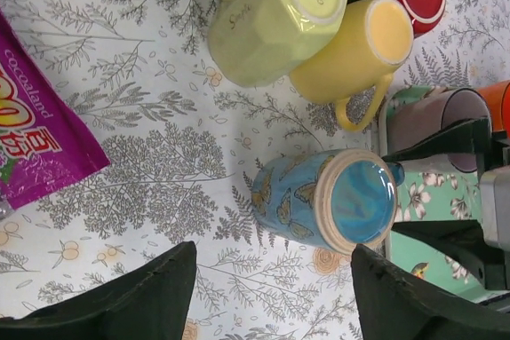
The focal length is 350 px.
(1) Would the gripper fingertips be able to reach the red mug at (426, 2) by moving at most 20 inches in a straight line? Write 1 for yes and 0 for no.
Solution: 1
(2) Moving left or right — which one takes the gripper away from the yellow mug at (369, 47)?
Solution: left
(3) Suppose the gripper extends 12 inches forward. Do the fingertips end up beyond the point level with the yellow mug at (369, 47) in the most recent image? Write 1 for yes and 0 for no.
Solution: 1
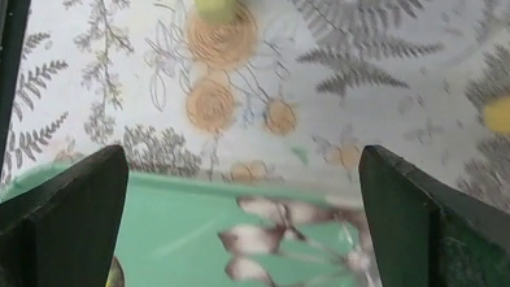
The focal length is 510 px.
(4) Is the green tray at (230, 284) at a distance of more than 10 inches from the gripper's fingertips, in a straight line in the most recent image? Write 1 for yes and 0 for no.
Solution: 0
